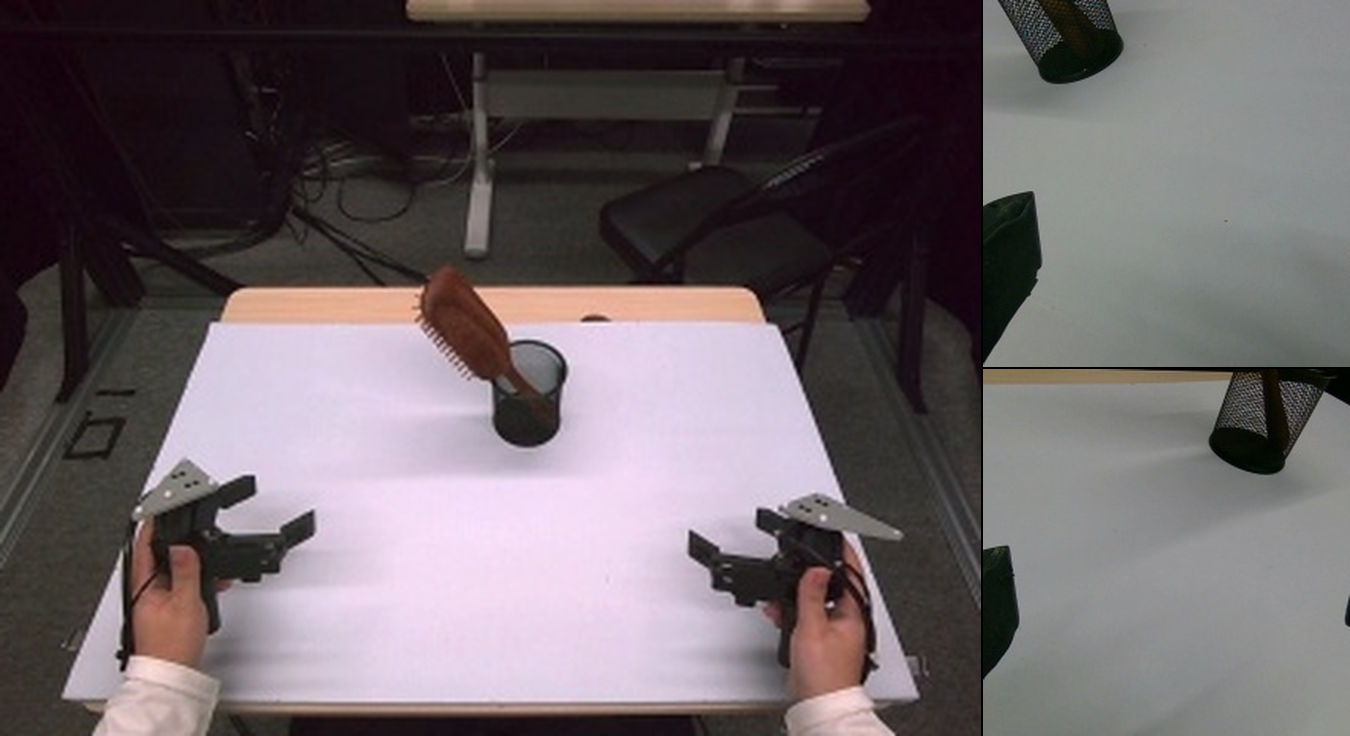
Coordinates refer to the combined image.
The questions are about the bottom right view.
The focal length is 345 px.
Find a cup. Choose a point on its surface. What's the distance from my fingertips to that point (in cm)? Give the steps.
Where the fingertips would meet: at (1190, 564), depth ~ 11.2 cm
Cup: at (1263, 418), depth ~ 30.4 cm
Forward = object depth - fingertip depth = 30.4 - 11.2 = 19.2 cm
Right of the fingertips ~ 8.2 cm
Down from the fingertips ~ -12.6 cm
Straight-line distance = sqrt(forward**2 + right**2 + down**2) = sqrt(19.2**2 + 8.2**2 + (-12.6)**2) = 24.4 cm
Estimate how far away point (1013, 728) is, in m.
0.136
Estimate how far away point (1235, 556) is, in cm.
24.3
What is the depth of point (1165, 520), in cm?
25.3
